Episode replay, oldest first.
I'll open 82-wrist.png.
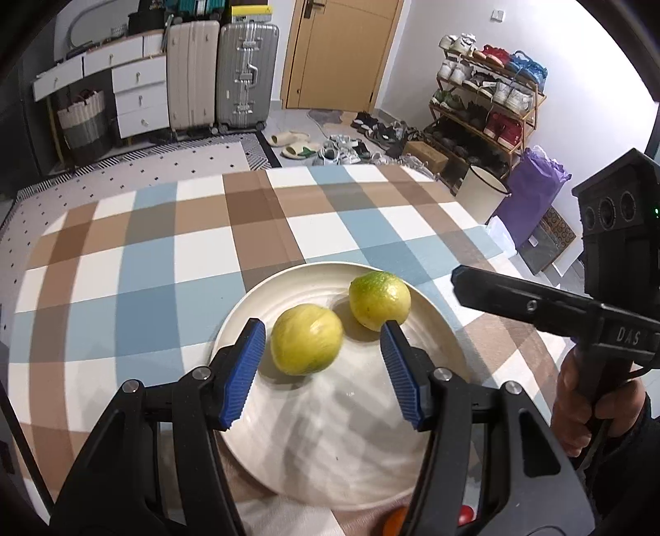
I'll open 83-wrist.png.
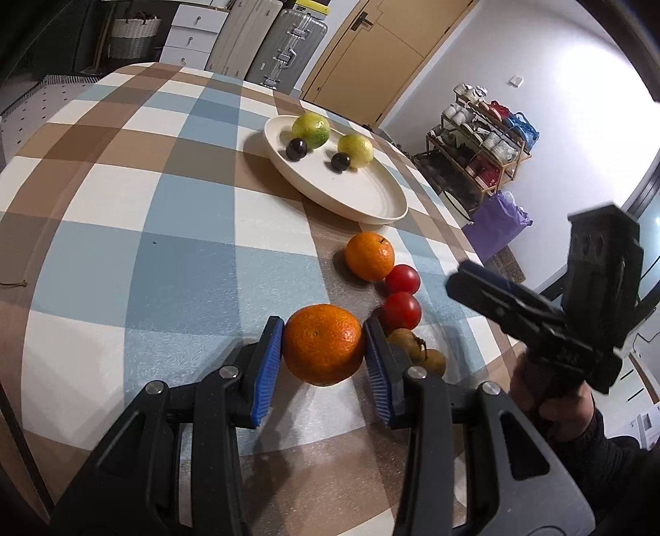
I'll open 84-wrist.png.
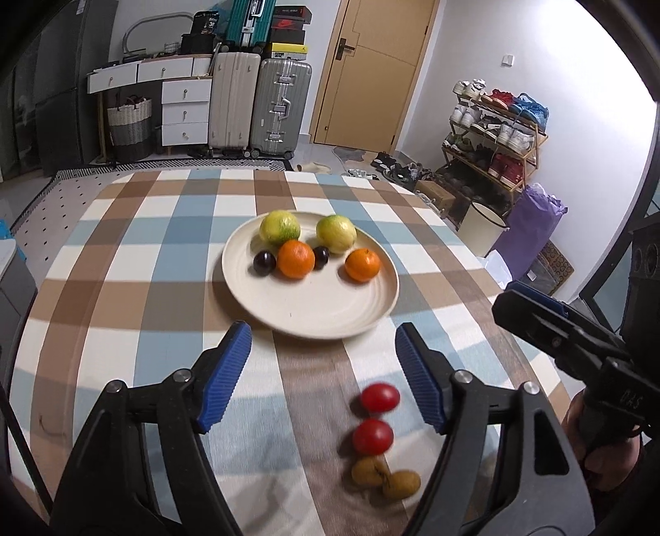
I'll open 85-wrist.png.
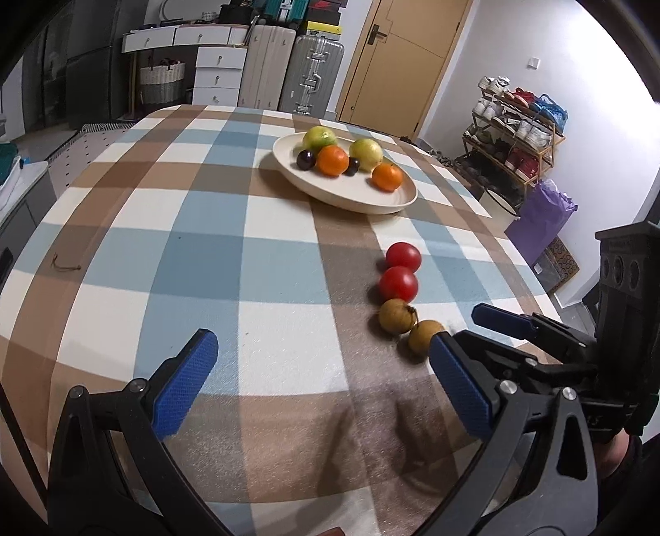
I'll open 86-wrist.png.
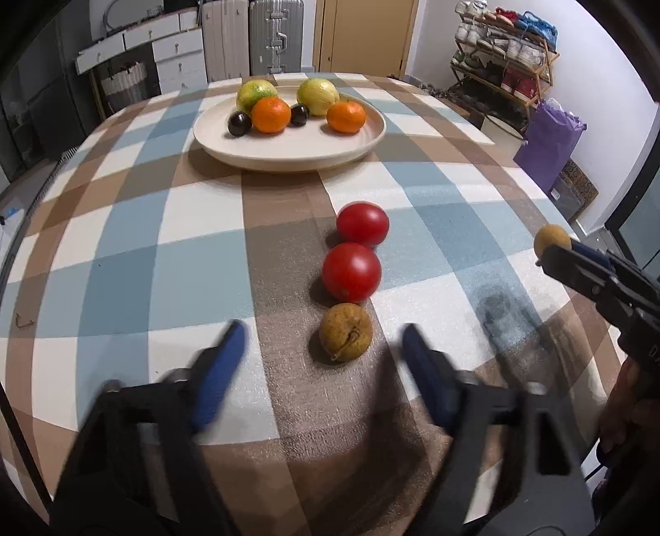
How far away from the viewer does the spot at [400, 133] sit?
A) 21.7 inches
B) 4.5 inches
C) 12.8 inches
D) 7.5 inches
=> C)
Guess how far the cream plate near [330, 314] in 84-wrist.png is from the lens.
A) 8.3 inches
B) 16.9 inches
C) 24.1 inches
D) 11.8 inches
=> D)
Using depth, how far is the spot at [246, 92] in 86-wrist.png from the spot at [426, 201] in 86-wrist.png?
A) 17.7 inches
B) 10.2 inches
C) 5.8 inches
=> B)
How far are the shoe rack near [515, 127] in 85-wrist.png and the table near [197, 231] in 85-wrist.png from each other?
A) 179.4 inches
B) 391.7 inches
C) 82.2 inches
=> C)
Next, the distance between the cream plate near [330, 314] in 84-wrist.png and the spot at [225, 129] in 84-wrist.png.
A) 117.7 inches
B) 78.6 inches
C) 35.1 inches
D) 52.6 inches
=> B)
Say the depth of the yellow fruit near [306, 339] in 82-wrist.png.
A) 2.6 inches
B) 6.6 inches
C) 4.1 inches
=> B)
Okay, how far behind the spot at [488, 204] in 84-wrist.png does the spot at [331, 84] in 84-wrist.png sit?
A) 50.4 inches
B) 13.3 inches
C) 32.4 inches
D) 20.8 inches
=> C)
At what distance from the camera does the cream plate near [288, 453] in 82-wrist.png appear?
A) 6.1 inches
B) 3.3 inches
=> A)
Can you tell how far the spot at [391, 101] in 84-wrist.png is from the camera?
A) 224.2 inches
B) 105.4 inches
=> B)
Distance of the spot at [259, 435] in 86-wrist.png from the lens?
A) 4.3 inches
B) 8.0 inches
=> A)
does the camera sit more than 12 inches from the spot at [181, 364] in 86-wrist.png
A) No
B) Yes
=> A)
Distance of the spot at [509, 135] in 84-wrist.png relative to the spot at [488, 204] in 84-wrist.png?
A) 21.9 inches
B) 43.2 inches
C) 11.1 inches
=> A)
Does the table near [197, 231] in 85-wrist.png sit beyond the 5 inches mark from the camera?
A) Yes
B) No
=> A)
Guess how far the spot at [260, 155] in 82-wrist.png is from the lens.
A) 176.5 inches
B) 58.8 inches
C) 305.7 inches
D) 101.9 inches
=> B)
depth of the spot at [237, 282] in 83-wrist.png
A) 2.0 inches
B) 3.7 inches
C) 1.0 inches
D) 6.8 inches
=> D)
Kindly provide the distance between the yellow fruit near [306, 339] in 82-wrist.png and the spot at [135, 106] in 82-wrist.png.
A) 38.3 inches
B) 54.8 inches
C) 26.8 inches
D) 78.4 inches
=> D)
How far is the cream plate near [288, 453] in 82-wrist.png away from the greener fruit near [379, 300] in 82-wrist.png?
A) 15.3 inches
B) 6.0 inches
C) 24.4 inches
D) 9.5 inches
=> B)
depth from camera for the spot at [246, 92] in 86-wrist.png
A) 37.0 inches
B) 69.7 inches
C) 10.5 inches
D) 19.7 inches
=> C)
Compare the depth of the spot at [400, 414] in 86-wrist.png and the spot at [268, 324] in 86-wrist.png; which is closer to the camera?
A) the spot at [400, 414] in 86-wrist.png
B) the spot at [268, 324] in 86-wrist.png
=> A)
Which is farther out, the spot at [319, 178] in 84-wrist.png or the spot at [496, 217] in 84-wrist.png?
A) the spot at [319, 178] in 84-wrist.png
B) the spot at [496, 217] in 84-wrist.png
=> B)
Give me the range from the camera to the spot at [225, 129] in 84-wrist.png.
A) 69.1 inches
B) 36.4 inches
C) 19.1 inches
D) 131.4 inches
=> A)
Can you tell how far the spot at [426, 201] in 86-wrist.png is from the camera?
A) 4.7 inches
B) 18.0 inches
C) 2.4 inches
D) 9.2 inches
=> D)
